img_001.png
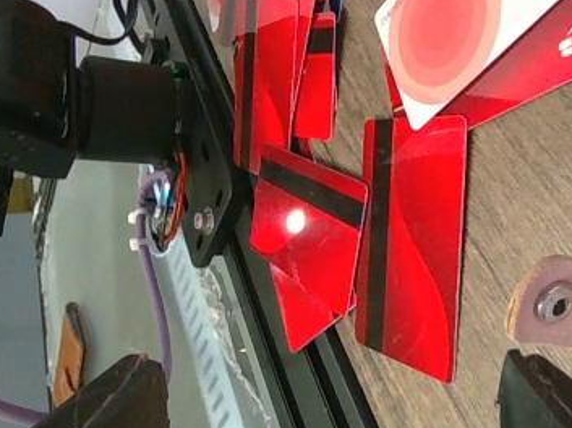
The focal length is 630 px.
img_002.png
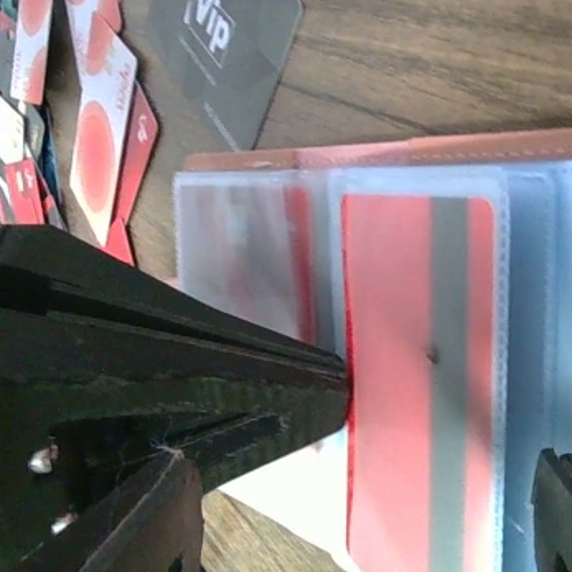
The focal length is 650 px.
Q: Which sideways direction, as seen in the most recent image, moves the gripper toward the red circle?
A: left
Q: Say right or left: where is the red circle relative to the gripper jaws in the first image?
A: right
